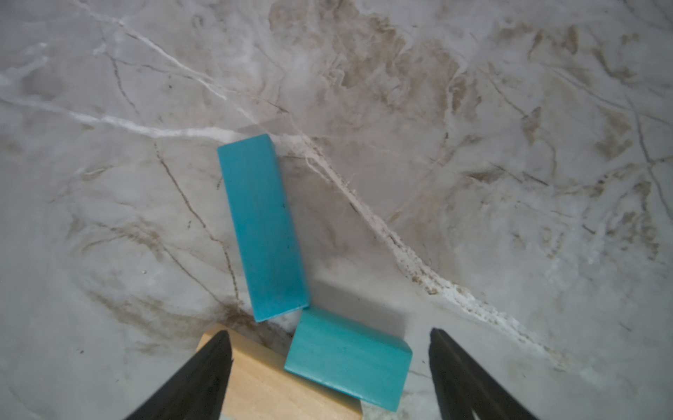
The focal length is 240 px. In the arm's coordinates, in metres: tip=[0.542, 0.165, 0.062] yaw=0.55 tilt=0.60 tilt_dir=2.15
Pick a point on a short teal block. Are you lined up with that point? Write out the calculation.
Short teal block: at (348, 363)
Where the gripper would land, going straight down: (334, 321)
Gap right in the picture ~ 0.007 m
Gap up in the picture ~ -0.019 m
Picture right, in the arm's axes = (cos(yaw), sin(yaw)) = (cos(0.55), sin(0.55)) = (0.853, 0.523)
Picture up, in the arm's axes = (-sin(yaw), cos(yaw)) = (-0.523, 0.853)
Move = gap right * picture right + gap up * picture up = 0.007 * (0.853, 0.523) + (-0.019) * (-0.523, 0.853) = (0.016, -0.013) m
Target = tip + move = (0.542, 0.165) + (0.016, -0.013) = (0.558, 0.152) m
Distance to move = sqrt(0.016**2 + (-0.013)**2) = 0.021 m
Lined up (within 0.02 m)? 0.021 >= 0.02, so no
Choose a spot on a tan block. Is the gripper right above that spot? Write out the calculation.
Tan block: at (261, 382)
Where the gripper would land, going straight down: (334, 321)
Gap right in the picture ~ -0.037 m
Gap up in the picture ~ -0.028 m
Picture right, in the arm's axes = (cos(yaw), sin(yaw)) = (cos(0.55), sin(0.55)) = (0.853, 0.523)
Picture up, in the arm's axes = (-sin(yaw), cos(yaw)) = (-0.523, 0.853)
Move = gap right * picture right + gap up * picture up = -0.037 * (0.853, 0.523) + (-0.028) * (-0.523, 0.853) = (-0.017, -0.043) m
Target = tip + move = (0.542, 0.165) + (-0.017, -0.043) = (0.525, 0.122) m
Distance to move = sqrt((-0.017)**2 + (-0.043)**2) = 0.046 m
Lined up (within 0.02 m)? 0.046 >= 0.02, so no
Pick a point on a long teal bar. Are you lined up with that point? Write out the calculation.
Long teal bar: at (261, 229)
Where the gripper would land, going straight down: (334, 321)
Gap right in the picture ~ -0.039 m
Gap up in the picture ~ 0.044 m
Picture right, in the arm's axes = (cos(yaw), sin(yaw)) = (cos(0.55), sin(0.55)) = (0.853, 0.523)
Picture up, in the arm's axes = (-sin(yaw), cos(yaw)) = (-0.523, 0.853)
Move = gap right * picture right + gap up * picture up = -0.039 * (0.853, 0.523) + 0.044 * (-0.523, 0.853) = (-0.056, 0.017) m
Target = tip + move = (0.542, 0.165) + (-0.056, 0.017) = (0.486, 0.182) m
Distance to move = sqrt((-0.056)**2 + 0.017**2) = 0.059 m
Lined up (within 0.02 m)? 0.059 >= 0.02, so no
